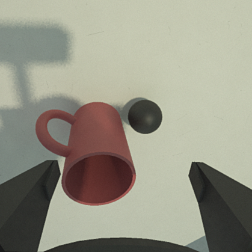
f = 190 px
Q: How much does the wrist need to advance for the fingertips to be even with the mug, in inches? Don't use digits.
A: Two inches.
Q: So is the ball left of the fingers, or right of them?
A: Right.
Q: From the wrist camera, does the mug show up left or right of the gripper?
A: Left.
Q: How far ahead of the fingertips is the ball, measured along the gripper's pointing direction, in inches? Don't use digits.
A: Four inches.
